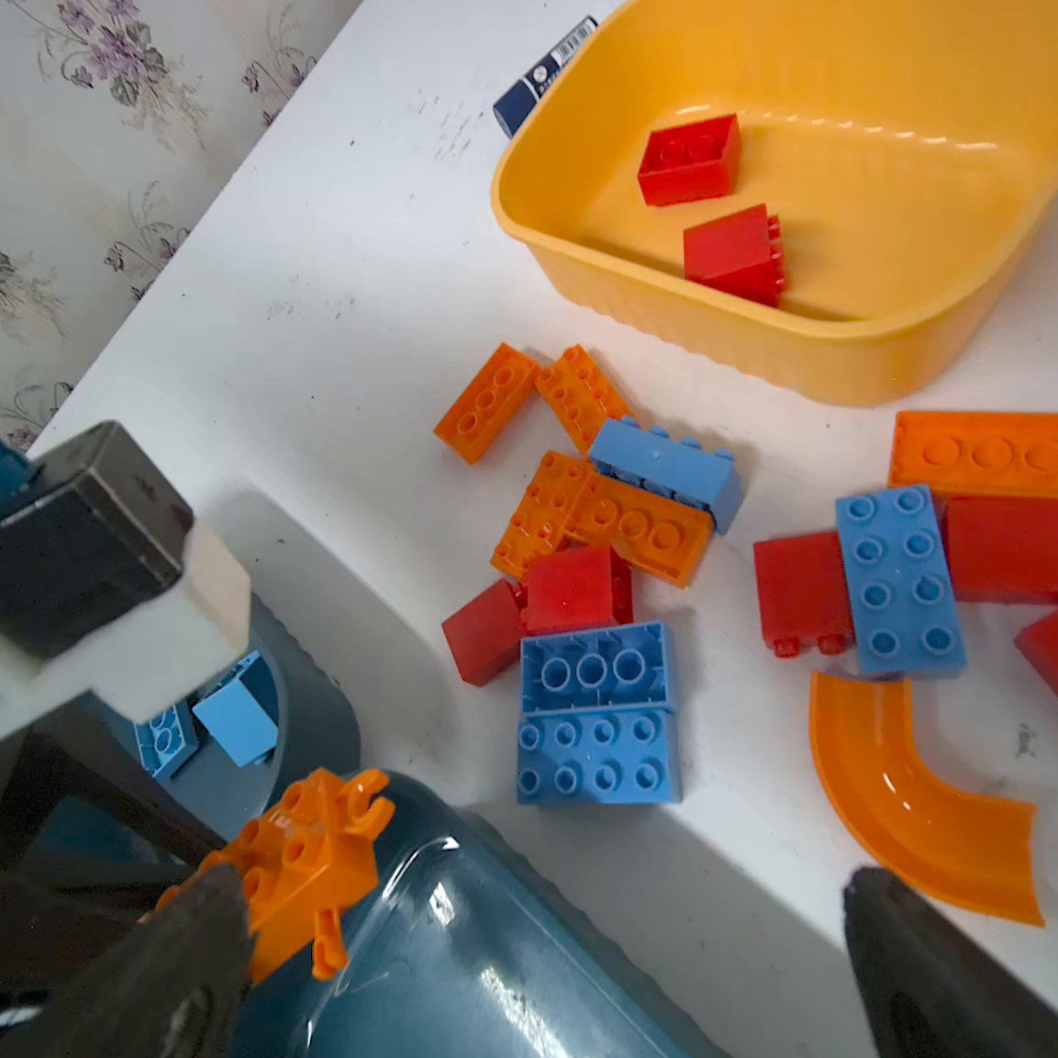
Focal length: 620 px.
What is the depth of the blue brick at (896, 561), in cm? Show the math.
Real span ~ 6.4 cm
Edge pixels: (885, 491), (915, 676)
Span in the image = sqrt((915 - 885)**2 + (676 - 491)**2) = 187 px
Distance = focal length * real span / span in the image = 620 * 6.4 / 187 = 21.2 cm
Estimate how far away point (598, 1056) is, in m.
0.220
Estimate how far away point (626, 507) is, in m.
0.289
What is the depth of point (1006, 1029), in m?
0.061
